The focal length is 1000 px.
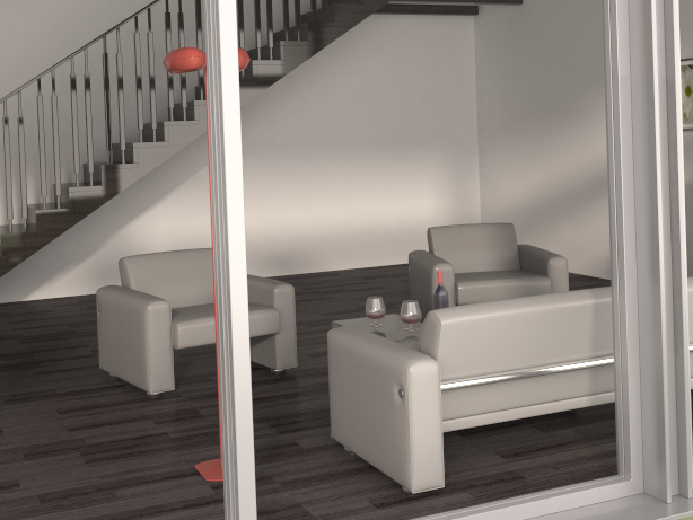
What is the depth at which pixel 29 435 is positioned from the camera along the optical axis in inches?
198

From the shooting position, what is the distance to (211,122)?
310cm

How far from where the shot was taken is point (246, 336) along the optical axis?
3.09 meters

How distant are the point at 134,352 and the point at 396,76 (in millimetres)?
5732

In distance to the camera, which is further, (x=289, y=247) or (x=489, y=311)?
(x=289, y=247)

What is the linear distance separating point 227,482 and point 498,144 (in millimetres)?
7951

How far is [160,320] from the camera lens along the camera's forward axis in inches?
220

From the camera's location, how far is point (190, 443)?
4785 mm

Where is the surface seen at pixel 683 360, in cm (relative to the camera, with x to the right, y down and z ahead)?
(124, 37, 372)

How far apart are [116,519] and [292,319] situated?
231 cm

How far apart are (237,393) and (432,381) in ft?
3.42

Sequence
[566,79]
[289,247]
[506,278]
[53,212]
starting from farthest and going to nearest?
1. [289,247]
2. [566,79]
3. [53,212]
4. [506,278]

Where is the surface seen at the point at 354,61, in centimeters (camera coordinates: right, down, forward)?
(9, -209, 1038)

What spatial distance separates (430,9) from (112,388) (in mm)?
6195

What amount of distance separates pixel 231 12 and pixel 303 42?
6.25 metres

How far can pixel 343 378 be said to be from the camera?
443 centimetres

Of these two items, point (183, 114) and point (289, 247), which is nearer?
point (183, 114)

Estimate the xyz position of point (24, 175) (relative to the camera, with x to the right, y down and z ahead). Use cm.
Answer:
(-265, -70, 827)

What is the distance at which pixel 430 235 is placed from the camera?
24.0 feet

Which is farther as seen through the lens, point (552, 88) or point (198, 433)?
point (552, 88)

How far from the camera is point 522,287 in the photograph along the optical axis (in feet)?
21.8

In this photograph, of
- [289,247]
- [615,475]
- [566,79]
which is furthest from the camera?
[289,247]

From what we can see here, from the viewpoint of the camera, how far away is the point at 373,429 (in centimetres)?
418
